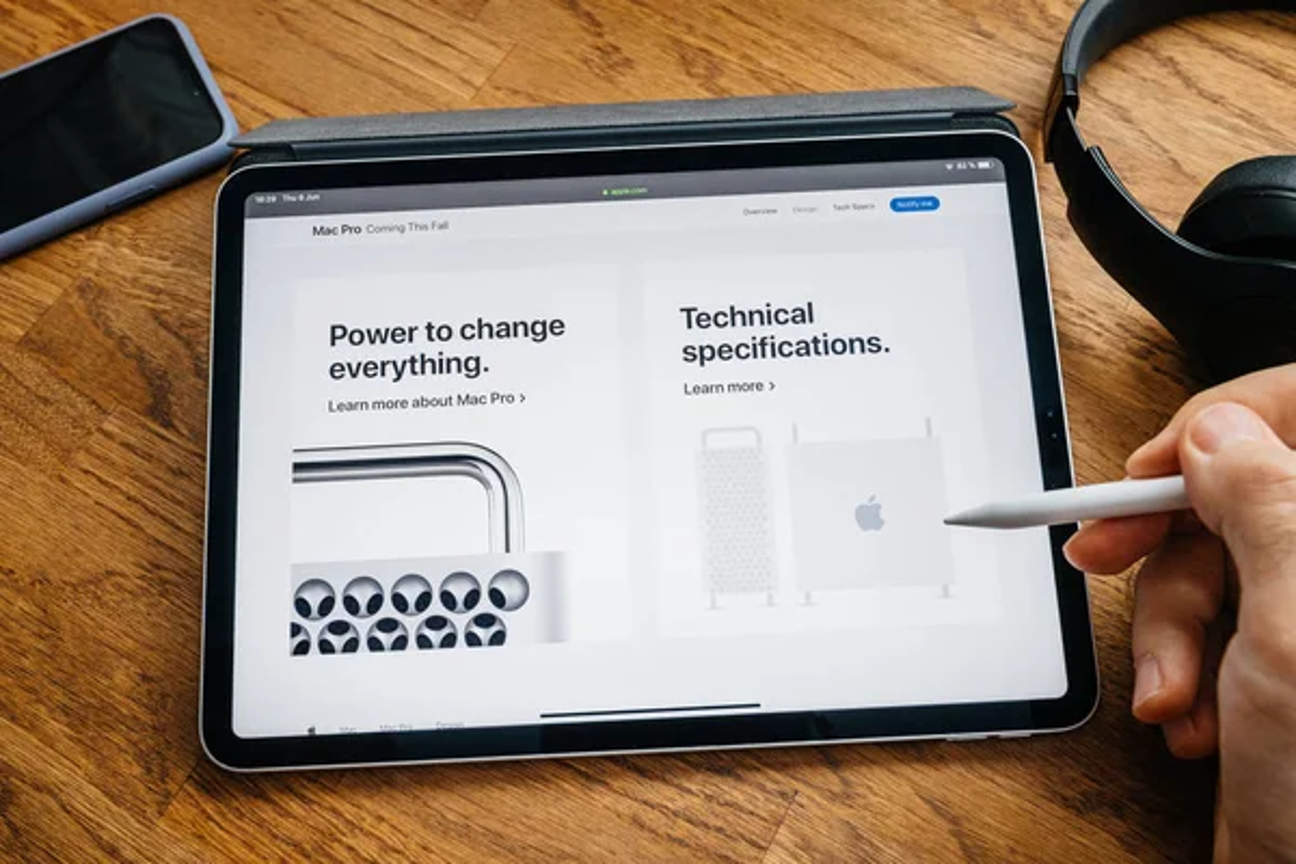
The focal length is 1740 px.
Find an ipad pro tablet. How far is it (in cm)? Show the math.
Position in the image: (636, 456)
Opposite edges: (214, 476), (1063, 430)
Size in the image = sqrt((1063 - 214)**2 + (476 - 430)**2) = 850 px
Actual size ~ 25.4 cm
Depth = focal length * actual size / size in the image = 1740 * 25.4 / 850 = 52.0 cm
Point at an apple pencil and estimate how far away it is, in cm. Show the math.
Position in the image: (1081, 504)
Opposite edges: (947, 519), (1186, 493)
Size in the image = sqrt((1186 - 947)**2 + (519 - 493)**2) = 240 px
Actual size ~ 6.5 cm
Depth = focal length * actual size / size in the image = 1740 * 6.5 / 240 = 47.1 cm
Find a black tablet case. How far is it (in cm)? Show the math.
Position in the image: (621, 126)
Opposite edges: (232, 145), (1009, 106)
Size in the image = sqrt((1009 - 232)**2 + (145 - 106)**2) = 778 px
Actual size ~ 24.3 cm
Depth = focal length * actual size / size in the image = 1740 * 24.3 / 778 = 54.3 cm
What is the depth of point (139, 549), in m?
0.532
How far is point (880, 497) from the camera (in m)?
0.514
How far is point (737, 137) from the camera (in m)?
0.540
